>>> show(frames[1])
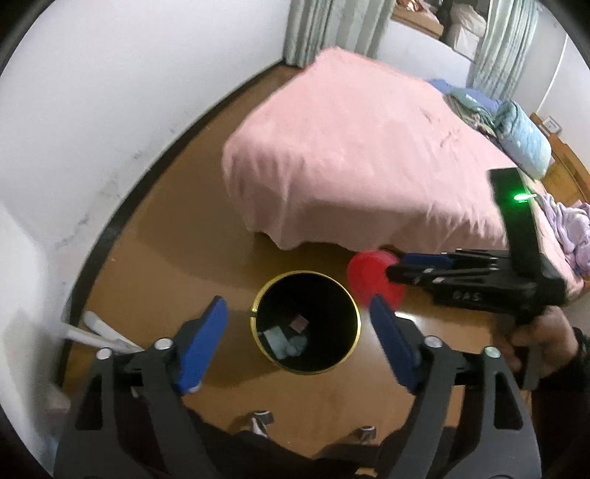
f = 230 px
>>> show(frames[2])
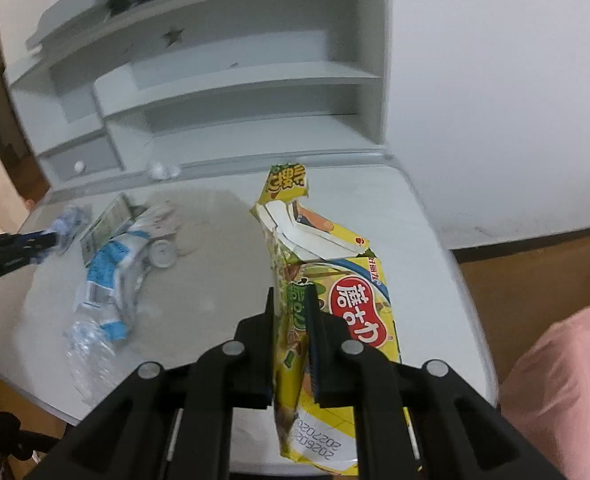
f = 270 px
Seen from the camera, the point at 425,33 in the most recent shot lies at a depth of 40.1 centimeters.
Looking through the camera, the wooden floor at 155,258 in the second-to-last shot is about 71.0 centimeters away.
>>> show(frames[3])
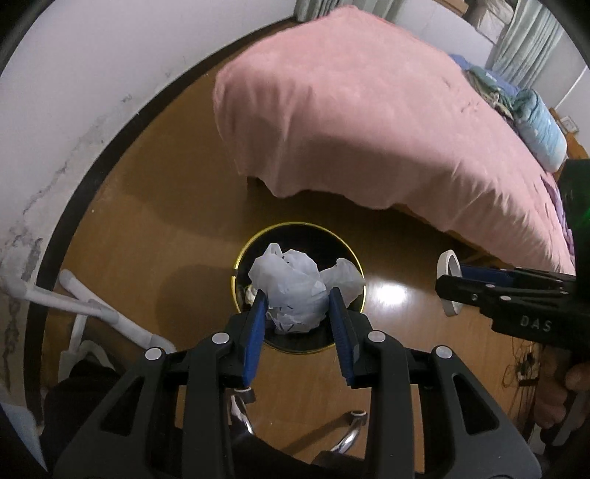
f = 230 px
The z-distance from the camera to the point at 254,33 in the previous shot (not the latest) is 40.2 centimeters.
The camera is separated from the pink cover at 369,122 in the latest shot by 34.3 centimeters.
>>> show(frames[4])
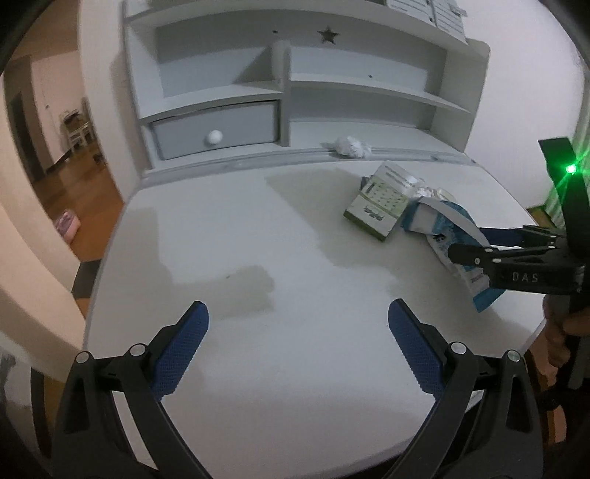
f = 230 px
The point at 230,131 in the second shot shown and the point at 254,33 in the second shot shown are 20.8 centimeters apart.
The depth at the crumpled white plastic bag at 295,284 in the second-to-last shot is 12.7 centimeters.
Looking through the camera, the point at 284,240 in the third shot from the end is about 14.0 centimeters away.
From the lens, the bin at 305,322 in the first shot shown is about 61.5 centimeters away.
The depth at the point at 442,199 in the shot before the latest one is 42.4 centimeters.
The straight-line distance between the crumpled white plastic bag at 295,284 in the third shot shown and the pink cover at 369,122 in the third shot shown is 34.0 centimeters.
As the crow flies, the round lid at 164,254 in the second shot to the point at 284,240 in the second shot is 21.9 centimeters.
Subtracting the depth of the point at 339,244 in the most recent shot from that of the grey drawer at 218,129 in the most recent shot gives 10.7 centimeters.
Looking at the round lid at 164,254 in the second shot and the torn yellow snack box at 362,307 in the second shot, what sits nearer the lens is the torn yellow snack box.
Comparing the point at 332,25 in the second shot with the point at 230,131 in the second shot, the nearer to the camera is the point at 332,25 in the second shot.
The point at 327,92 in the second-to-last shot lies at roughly 34.3 centimeters from the camera.
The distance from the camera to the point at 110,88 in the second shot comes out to 36.4 centimeters.
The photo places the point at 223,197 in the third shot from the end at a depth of 36.6 centimeters.
